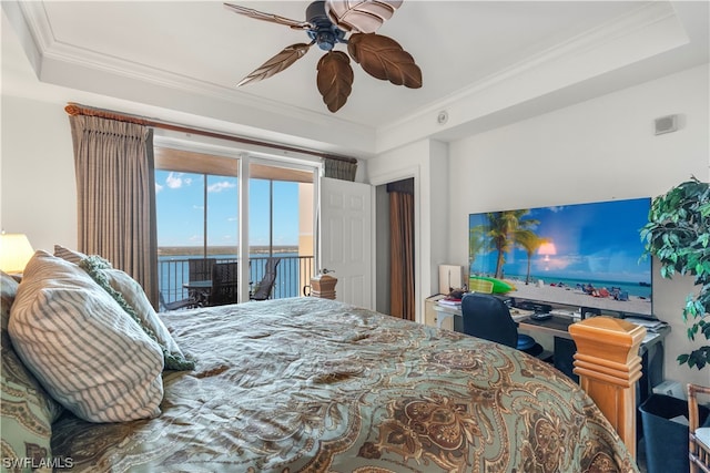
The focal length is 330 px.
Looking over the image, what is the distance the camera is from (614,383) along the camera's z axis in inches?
39.8

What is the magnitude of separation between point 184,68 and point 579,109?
128 inches

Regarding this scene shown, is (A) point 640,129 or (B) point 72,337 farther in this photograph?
(A) point 640,129

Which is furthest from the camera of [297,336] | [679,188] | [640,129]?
[640,129]

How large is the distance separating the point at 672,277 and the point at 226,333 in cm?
279

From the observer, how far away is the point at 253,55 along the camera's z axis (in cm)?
247

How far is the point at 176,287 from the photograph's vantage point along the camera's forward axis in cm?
410

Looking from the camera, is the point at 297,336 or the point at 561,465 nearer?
the point at 561,465

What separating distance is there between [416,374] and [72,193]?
315 centimetres

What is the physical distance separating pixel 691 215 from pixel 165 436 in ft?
8.64

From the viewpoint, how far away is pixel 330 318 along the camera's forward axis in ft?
5.64

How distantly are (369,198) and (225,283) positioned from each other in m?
2.11

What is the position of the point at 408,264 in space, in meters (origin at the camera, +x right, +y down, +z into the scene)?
(0.83, 0.43, 5.06)

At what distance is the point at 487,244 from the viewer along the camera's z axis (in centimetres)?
310

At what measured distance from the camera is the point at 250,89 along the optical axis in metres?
2.99

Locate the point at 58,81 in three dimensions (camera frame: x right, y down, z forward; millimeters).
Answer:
(-2145, -1122, 2363)

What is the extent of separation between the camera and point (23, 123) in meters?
2.54

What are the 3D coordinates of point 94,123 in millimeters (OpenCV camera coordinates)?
(-2158, -939, 2713)

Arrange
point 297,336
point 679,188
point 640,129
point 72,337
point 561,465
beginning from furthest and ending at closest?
point 640,129 → point 679,188 → point 297,336 → point 561,465 → point 72,337

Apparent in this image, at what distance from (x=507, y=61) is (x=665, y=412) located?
2.55 metres

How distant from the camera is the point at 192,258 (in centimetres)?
405

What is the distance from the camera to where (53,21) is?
2.07 m

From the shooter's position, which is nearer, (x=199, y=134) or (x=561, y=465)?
(x=561, y=465)
